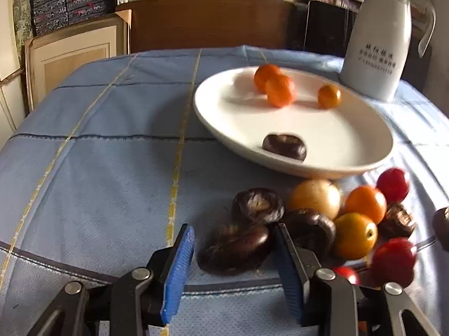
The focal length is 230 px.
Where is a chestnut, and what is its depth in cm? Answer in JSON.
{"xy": [287, 145], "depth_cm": 21.0}
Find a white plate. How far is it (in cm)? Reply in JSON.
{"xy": [348, 140], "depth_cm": 27.2}
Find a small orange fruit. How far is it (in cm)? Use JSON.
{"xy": [264, 72], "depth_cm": 32.0}
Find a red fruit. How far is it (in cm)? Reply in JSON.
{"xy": [394, 181], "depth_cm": 19.1}
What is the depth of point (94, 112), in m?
0.291
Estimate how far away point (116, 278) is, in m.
0.139
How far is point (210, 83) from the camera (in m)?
0.300
